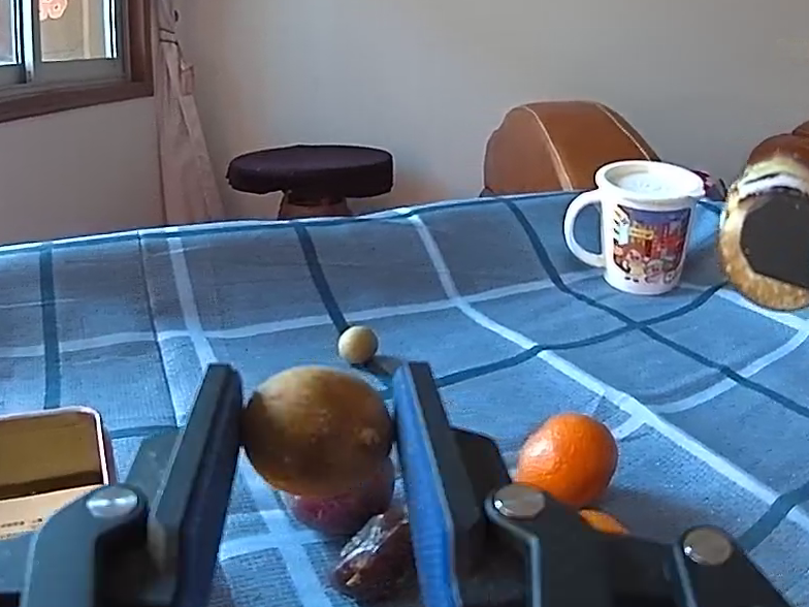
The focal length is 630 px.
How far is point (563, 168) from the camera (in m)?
1.396
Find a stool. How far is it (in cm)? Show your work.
Pixel: (311, 176)
Edge pixels: (228, 182), (393, 182)
Apparent span = 393 - 228 = 165 px
Physical span ≈ 58.2 cm
Depth = focal length * physical span / apparent span = 630 * 58.2 / 165 = 222.2 cm
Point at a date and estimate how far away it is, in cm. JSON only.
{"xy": [375, 563], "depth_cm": 20.0}
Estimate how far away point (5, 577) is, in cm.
6.5
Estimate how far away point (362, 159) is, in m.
2.240
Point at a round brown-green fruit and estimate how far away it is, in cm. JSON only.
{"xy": [319, 429], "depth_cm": 10.7}
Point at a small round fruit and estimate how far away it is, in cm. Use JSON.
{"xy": [357, 344], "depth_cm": 40.9}
